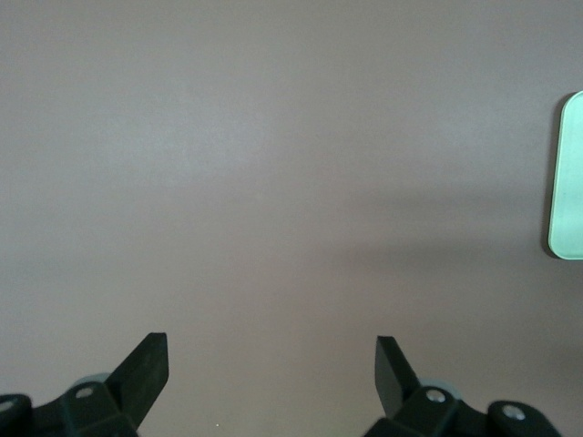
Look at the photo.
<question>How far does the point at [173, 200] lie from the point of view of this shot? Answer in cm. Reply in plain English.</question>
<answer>The point at [173, 200] sits about 58.9 cm away.</answer>
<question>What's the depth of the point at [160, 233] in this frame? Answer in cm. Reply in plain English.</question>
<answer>59.8 cm, roughly.</answer>
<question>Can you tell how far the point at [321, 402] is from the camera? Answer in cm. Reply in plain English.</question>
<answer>That's 63.6 cm.</answer>
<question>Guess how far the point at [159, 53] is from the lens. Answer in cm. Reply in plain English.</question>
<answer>Estimated at 55.4 cm.</answer>
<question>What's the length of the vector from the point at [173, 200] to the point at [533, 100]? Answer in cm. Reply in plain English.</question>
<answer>59.8 cm</answer>
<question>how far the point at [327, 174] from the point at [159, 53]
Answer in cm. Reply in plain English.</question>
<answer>roughly 32.8 cm</answer>
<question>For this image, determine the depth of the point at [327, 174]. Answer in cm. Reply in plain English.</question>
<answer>57.5 cm.</answer>
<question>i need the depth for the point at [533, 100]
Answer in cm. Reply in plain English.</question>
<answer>Close to 54.8 cm.</answer>
